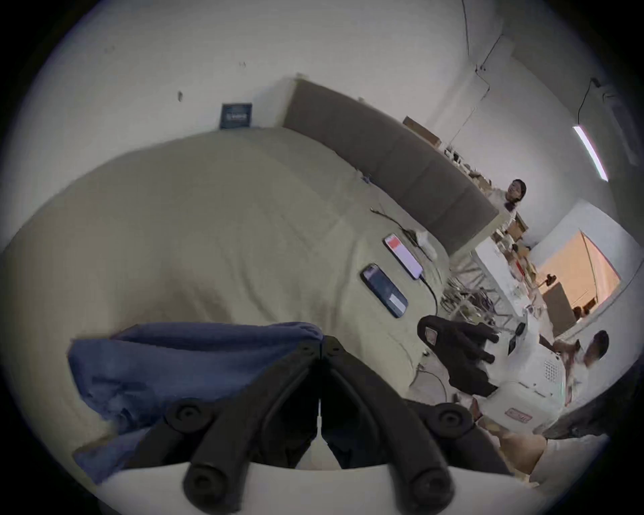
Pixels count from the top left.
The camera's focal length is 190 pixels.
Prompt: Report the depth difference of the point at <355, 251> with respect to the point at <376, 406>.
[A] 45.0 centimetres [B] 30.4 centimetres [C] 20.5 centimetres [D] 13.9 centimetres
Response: [A]

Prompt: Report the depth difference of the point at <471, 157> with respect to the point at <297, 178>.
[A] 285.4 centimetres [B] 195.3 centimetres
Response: [A]

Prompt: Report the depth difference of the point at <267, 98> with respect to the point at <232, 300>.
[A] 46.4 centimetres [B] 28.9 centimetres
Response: [A]

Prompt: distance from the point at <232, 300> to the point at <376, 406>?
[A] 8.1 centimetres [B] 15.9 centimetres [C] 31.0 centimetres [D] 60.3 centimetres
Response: [C]

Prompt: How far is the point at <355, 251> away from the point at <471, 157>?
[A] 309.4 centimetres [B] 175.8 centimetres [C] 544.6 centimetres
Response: [C]

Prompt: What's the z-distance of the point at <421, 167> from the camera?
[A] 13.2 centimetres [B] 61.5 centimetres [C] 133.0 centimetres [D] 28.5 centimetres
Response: [B]

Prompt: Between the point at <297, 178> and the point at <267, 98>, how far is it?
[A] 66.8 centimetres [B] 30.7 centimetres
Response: [A]

